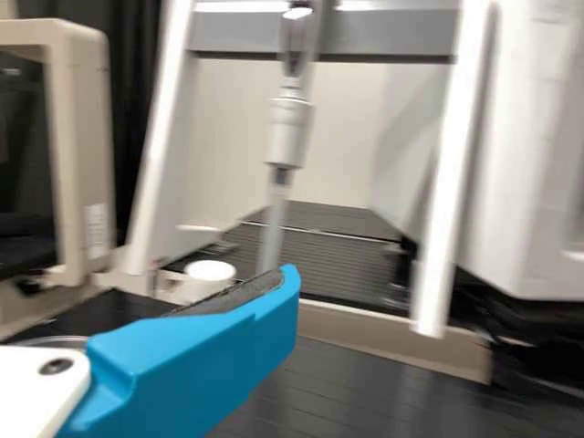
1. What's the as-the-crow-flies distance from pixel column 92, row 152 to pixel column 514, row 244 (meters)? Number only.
0.38
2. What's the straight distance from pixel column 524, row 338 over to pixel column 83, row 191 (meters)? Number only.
0.41
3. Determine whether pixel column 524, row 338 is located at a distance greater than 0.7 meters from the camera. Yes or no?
No
